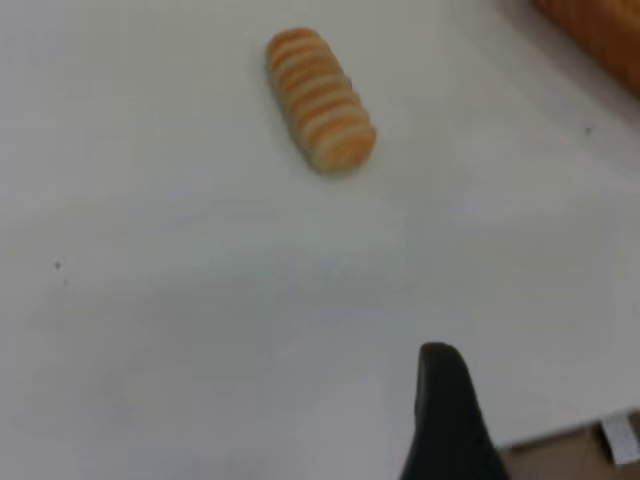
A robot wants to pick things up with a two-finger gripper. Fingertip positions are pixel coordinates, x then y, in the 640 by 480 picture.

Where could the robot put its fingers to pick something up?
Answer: [[276, 129], [355, 87]]

